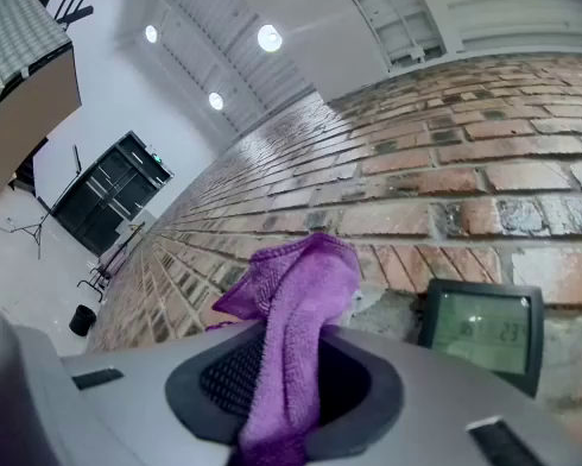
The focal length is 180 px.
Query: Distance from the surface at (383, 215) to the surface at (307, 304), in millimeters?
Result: 161
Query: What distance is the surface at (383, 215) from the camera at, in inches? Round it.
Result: 8
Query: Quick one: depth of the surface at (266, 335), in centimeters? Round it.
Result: 8
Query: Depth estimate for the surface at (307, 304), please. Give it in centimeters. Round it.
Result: 9
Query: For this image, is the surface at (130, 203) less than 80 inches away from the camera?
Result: No.
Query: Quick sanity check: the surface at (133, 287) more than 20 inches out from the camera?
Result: Yes.
